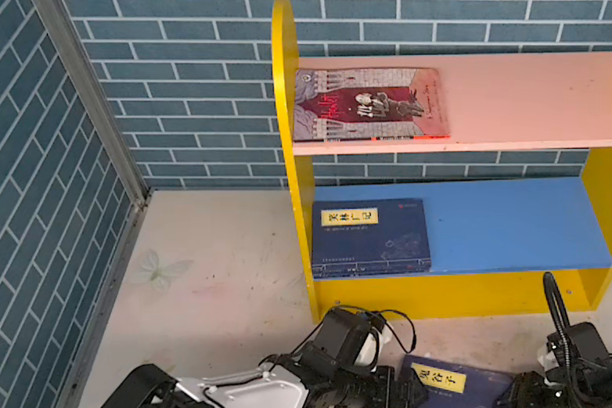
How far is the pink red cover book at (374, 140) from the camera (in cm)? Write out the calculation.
Physical size ~ 19.5 cm
Edge pixels: (297, 142), (451, 138)
Size in the image = sqrt((451 - 297)**2 + (142 - 138)**2) = 154 px
Focal length ~ 580 px
Distance from the camera = focal length * physical size / size in the image = 580 * 19.5 / 154 = 73.4 cm
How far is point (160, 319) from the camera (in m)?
1.05
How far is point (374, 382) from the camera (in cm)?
82.4
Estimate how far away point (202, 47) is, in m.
1.03
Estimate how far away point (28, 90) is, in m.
0.92
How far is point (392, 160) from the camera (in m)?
1.23
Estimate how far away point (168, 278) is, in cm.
110.4
